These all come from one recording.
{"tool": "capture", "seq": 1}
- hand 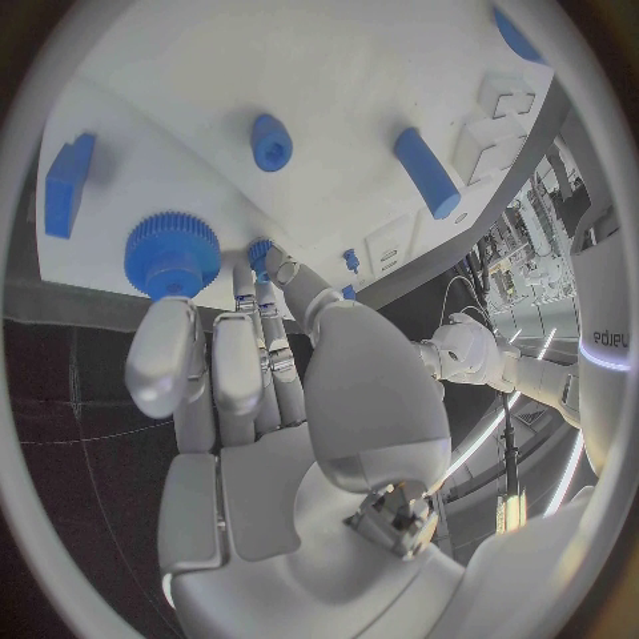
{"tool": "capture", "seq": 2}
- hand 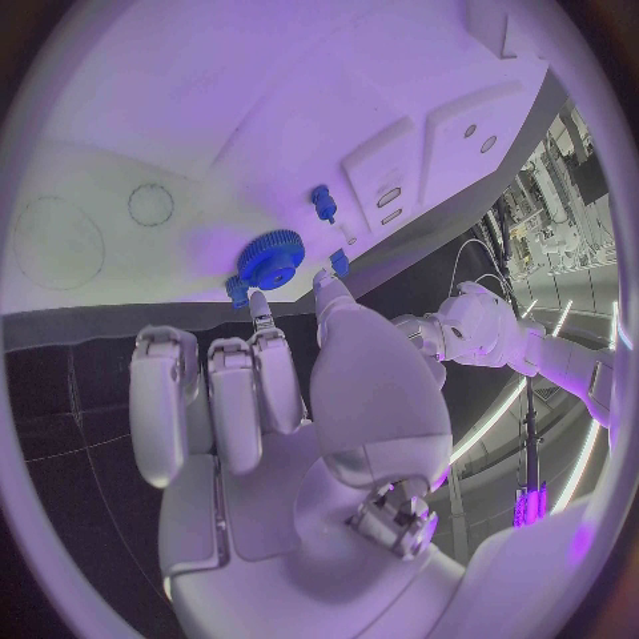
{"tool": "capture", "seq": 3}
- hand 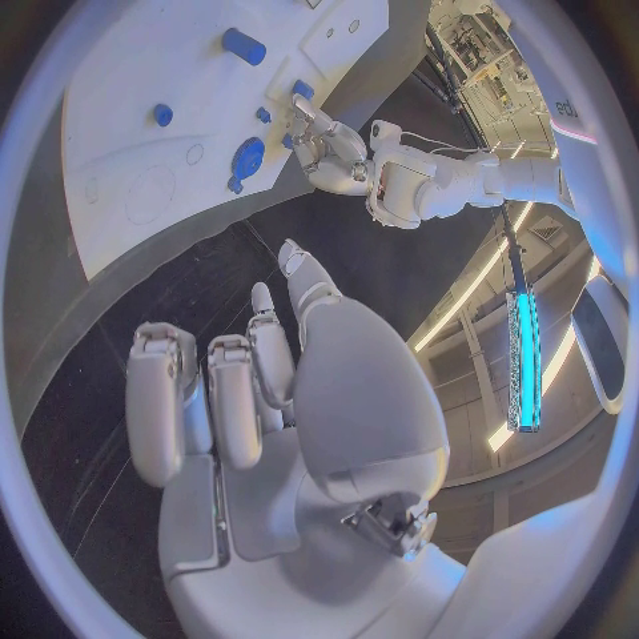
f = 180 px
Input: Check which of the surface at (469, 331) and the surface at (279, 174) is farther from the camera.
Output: surface at (469, 331)
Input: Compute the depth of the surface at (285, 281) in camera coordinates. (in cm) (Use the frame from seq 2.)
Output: 16.8
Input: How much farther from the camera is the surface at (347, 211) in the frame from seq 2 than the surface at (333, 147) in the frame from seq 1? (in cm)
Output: 8.4
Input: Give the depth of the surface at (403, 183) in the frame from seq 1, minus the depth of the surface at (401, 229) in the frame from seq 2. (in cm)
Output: -12.2
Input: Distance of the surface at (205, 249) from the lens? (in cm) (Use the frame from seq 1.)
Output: 9.1
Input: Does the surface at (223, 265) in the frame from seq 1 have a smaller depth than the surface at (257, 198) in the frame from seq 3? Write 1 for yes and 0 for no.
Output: 1
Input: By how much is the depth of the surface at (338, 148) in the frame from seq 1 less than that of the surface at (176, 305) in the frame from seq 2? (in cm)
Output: 7.8
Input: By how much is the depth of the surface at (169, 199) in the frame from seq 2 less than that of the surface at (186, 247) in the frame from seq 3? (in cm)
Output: 20.1
